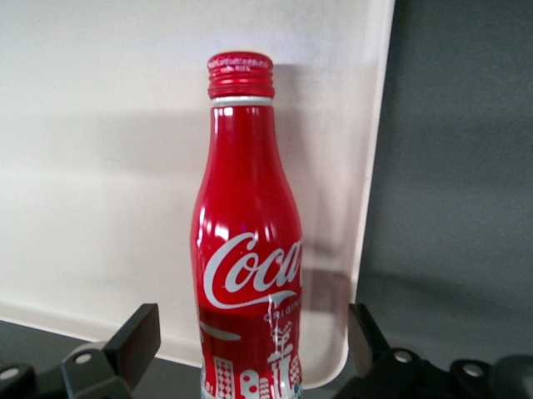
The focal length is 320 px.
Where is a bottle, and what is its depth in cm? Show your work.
Location: (248, 274)
Edge pixels: (192, 225), (300, 225)
Apparent size = 300 - 192 = 108 px
Real size ~ 4.8 cm
Depth = focal length * real size / apparent size = 320 * 4.8 / 108 = 14.2 cm
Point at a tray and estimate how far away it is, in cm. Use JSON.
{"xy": [100, 166], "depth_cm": 20.0}
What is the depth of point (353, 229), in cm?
17.4
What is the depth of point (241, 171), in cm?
13.4
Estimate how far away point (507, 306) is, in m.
0.168
